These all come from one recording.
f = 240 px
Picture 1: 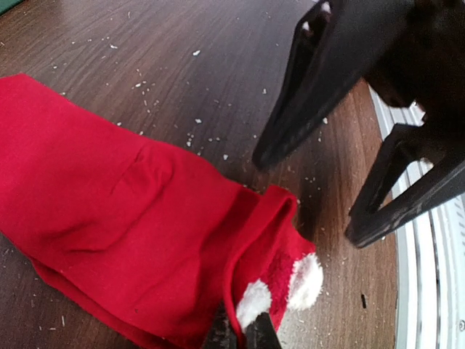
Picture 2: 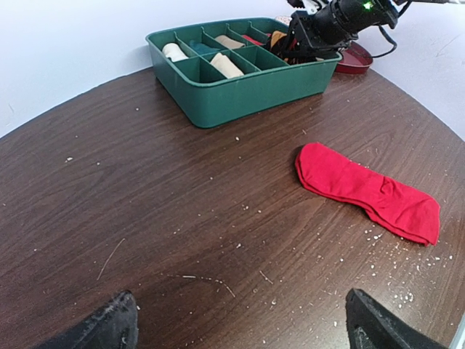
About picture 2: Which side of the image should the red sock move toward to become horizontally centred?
Left.
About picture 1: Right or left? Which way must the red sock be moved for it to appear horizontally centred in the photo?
Right.
